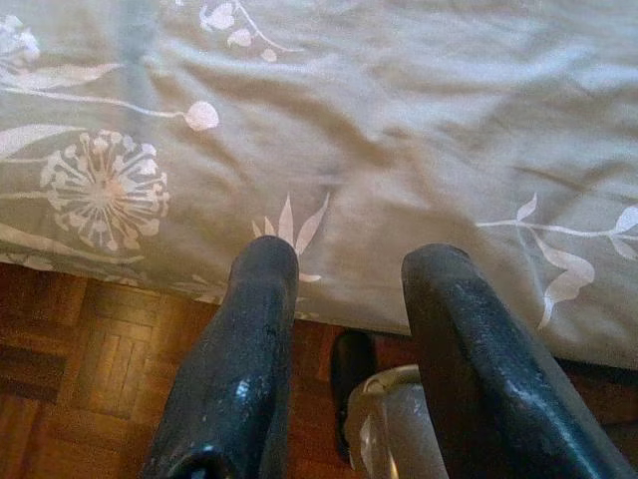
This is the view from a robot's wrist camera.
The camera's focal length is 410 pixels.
Prompt: From this vantage point, how far off is the point at x=155, y=131 (inches)?
Response: 10.2 inches.

Prompt: Could you work out the distance between the point at x=433, y=90 and the point at x=92, y=62 (inches)?
Response: 8.8 inches.

Prompt: depth from camera for the point at x=253, y=349
[inches]
Response: 2.4 inches.

Prompt: How far is the point at x=92, y=62 from me, looking through this camera (inches)?
Response: 10.4 inches.

Prompt: I need the actual distance from the point at x=187, y=166 to the point at x=28, y=224, not the on-screen one. [inches]
Response: 4.5 inches.

Prompt: How far away does the point at x=433, y=90 sit from the point where this was shot (inches)?
Response: 10.3 inches.

Prompt: Tell me the distance from the camera to the point at x=28, y=224. [inches]
Response: 10.4 inches.

Prompt: If you stretched a string from the point at x=253, y=349 straight to the point at x=155, y=131, how long would it be (inches)?
Response: 9.3 inches.

